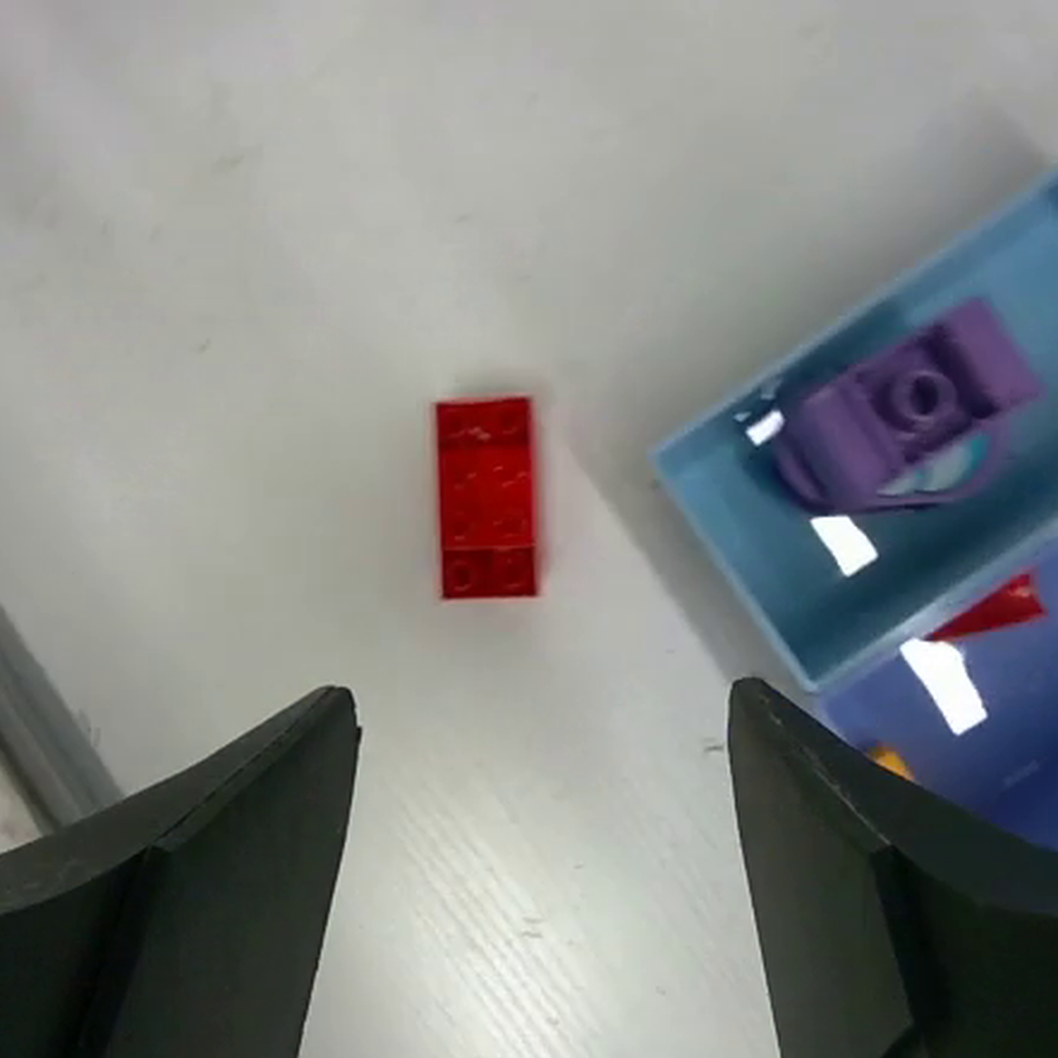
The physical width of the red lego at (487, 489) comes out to 3.0 cm.
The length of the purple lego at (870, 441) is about 6.9 cm.
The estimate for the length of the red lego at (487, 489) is 6.1 cm.
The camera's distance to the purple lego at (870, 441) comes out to 24.6 cm.
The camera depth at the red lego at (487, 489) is 29.6 cm.
